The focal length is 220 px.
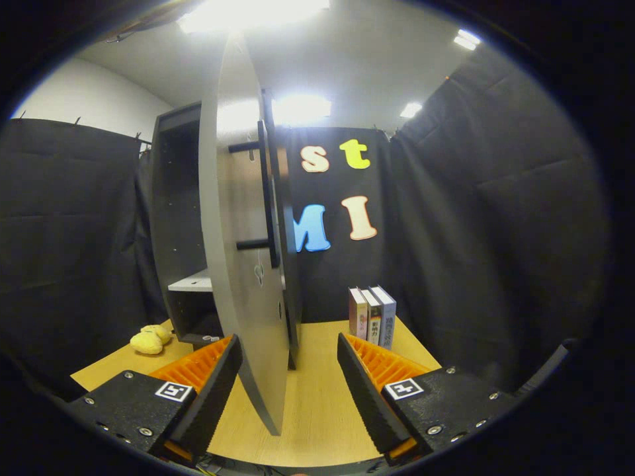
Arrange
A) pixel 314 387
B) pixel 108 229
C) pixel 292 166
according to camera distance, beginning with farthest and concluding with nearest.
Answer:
pixel 292 166, pixel 108 229, pixel 314 387

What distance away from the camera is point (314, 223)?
125.1cm

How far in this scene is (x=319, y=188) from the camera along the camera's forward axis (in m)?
1.275

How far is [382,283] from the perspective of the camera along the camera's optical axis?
1.273 m

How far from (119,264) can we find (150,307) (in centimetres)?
32.8

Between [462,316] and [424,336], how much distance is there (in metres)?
0.310

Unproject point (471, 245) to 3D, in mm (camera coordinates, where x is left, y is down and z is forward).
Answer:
(-651, 27, 746)

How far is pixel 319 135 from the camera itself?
1.313 meters

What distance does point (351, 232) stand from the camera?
4.213ft

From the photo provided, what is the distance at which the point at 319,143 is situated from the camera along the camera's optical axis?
51.43 inches

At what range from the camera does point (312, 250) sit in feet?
4.051

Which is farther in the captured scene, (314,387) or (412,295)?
(412,295)

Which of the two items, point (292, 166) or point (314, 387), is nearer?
point (314, 387)

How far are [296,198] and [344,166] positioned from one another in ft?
1.317

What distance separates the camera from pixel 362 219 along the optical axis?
1303mm

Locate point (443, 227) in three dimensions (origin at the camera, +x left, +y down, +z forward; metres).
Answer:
(-0.610, -0.062, 0.922)

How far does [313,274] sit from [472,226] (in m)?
0.882
